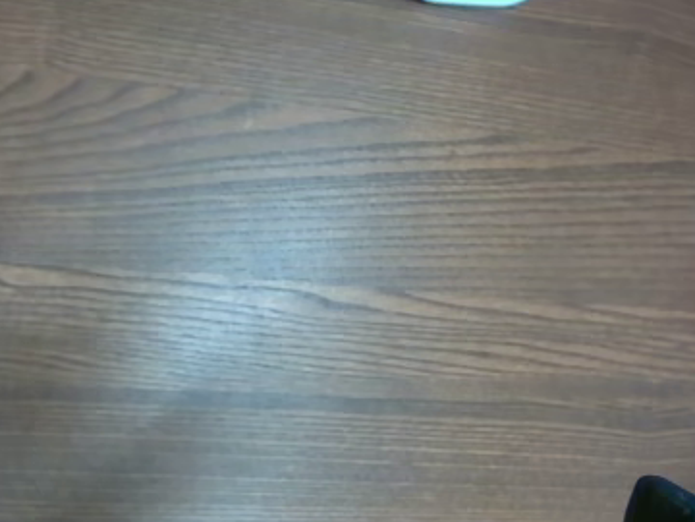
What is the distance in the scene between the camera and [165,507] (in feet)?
1.19

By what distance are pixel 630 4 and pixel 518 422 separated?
0.34m

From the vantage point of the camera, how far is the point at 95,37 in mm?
390

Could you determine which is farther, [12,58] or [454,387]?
[454,387]

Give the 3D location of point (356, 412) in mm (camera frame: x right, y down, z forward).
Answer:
(5, 100, 410)

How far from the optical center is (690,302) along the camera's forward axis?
0.51 m

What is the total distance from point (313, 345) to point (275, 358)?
0.089ft

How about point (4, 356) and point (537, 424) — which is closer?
point (4, 356)

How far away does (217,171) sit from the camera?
0.40 m

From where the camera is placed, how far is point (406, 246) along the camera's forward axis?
437mm

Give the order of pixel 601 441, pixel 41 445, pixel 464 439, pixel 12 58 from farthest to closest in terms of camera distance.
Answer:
pixel 601 441
pixel 464 439
pixel 12 58
pixel 41 445

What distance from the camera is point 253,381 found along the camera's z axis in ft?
1.28

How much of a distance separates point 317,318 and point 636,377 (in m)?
0.25

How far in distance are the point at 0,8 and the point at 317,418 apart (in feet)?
1.06

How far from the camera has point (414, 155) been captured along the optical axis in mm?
449

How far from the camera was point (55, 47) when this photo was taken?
0.38m

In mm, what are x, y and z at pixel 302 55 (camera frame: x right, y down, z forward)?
(-32, -140, 433)

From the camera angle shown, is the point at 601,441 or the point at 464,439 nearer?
the point at 464,439

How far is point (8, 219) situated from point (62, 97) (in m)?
0.08

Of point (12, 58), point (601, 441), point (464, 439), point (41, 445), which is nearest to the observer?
point (41, 445)

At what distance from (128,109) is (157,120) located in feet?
0.06

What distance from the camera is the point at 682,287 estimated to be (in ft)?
1.66

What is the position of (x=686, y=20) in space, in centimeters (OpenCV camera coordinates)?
(27.1, -19.4, 54.2)
